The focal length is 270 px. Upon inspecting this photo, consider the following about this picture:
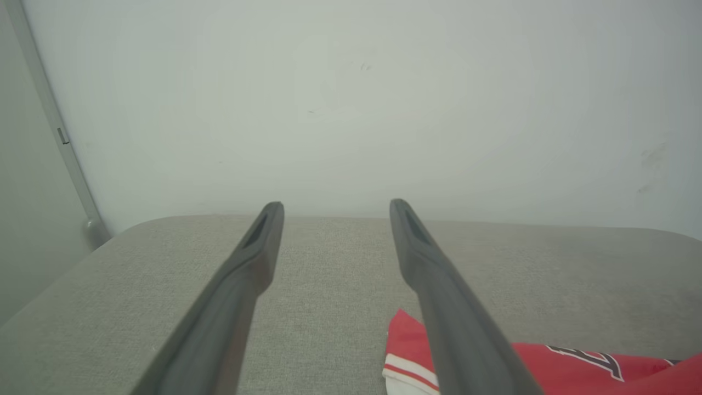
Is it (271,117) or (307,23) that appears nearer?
(307,23)

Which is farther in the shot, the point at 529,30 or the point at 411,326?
the point at 529,30

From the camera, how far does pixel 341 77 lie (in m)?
0.551

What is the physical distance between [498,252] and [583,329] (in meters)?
0.140

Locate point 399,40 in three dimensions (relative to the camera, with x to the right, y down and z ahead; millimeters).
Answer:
(99, -287, 523)

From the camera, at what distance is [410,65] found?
541 millimetres

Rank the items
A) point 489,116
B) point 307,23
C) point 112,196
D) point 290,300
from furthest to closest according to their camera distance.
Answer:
1. point 112,196
2. point 489,116
3. point 307,23
4. point 290,300

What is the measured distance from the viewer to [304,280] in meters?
0.336

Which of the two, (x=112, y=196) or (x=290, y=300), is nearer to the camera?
(x=290, y=300)

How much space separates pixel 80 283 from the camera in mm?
328

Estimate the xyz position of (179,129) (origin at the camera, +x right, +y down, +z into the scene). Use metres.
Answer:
(-0.379, -0.130, 0.598)

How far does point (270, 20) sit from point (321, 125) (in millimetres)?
220

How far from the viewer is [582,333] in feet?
0.897

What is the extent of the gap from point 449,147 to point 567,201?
0.359 m

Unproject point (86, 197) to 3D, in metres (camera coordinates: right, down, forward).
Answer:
(-0.662, 0.024, 0.658)

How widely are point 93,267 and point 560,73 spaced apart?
0.889m

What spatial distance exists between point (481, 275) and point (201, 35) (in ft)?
2.105

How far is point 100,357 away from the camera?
0.781ft

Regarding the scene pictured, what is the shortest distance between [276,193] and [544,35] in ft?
2.182

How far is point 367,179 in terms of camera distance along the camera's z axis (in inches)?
25.37

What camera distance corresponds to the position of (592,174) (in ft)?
2.112

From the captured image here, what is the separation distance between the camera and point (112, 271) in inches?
13.76

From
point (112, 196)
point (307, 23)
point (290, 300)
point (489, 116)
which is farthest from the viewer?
point (112, 196)
